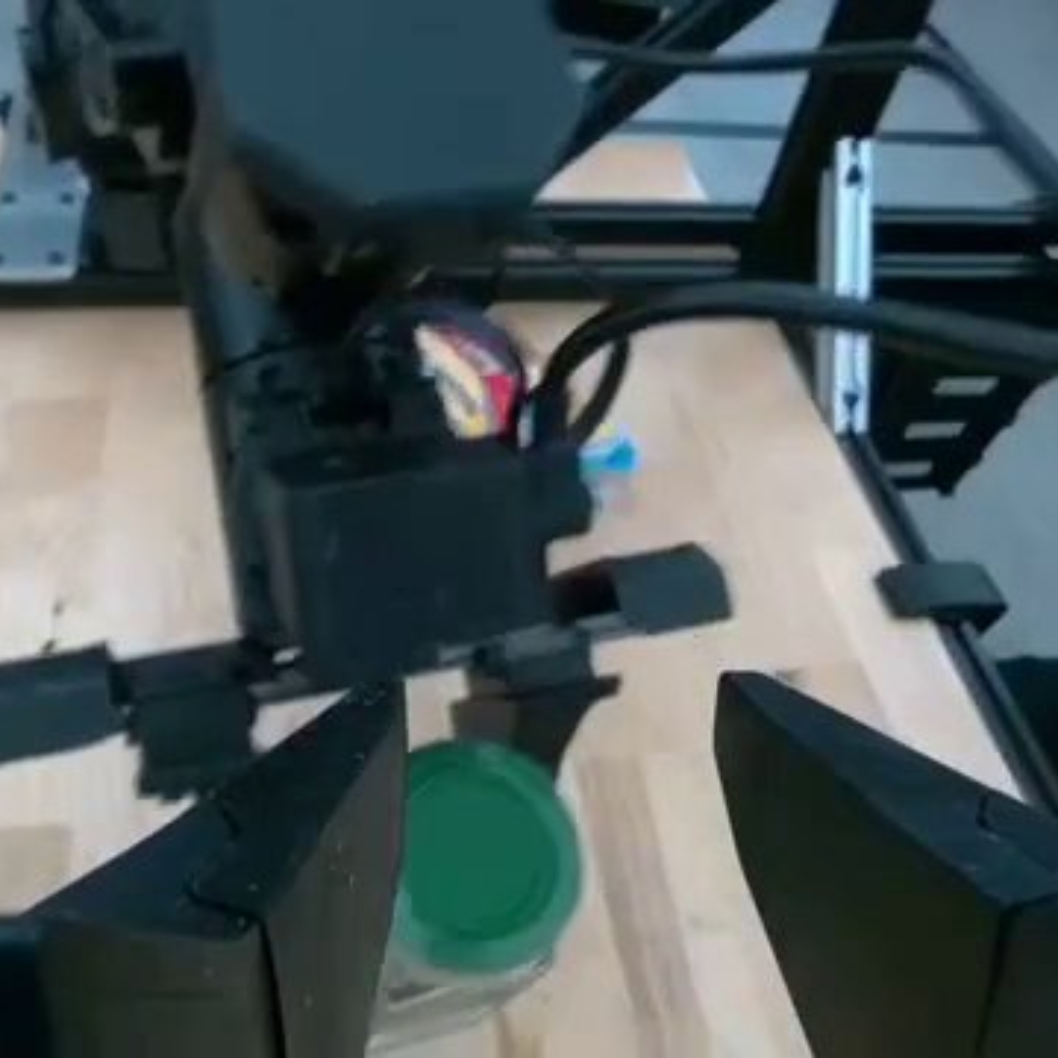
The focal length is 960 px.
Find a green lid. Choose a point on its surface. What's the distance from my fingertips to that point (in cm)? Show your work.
Where the fingertips would meet: pixel (554, 705), depth ≈ 11.0 cm
Green lid: pixel (495, 856), depth ≈ 17.8 cm
Forward = object depth - fingertip depth = 17.8 - 11.0 = 6.8 cm
Right of the fingertips ≈ -0.5 cm
Down from the fingertips ≈ 4.1 cm
Total distance = sqrt(forward^2 + right^2 + down^2) = sqrt(6.8^2 + (-0.5)^2 + 4.1^2) = 8.0 cm
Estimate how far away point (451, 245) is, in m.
0.158
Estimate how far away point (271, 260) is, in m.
0.178
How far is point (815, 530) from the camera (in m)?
0.465
